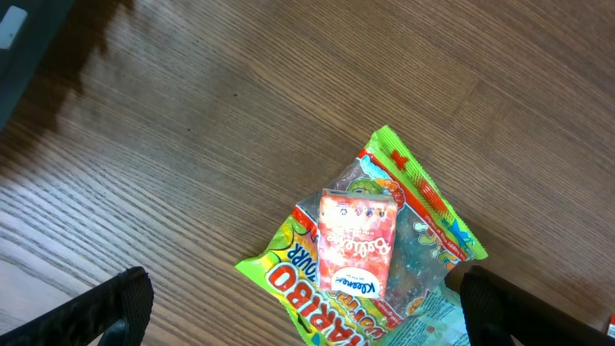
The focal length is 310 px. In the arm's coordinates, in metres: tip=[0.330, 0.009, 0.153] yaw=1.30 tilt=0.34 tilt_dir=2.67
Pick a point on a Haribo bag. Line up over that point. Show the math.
Haribo bag: pixel (338, 318)
Spot straight below the gripper: (293, 188)
Offset right in the image ≈ 0.036 m
Offset up in the image ≈ -0.101 m
Image right, in the arm's axes = (cos(yaw), sin(yaw)) = (cos(1.30), sin(1.30)) = (0.267, 0.964)
Image up, in the arm's axes = (-sin(yaw), cos(yaw)) = (-0.964, 0.267)
Move = offset right × image right + offset up × image up = 0.036 × (0.267, 0.964) + (-0.101) × (-0.964, 0.267) = (0.107, 0.008) m
Target = tip + move = (0.330, 0.009) + (0.107, 0.008) = (0.437, 0.017) m
Distance to move = √(0.107² + 0.008²) = 0.107 m
Lined up to begin with (within 0.02 m)? 0.107 ≥ 0.02, so no
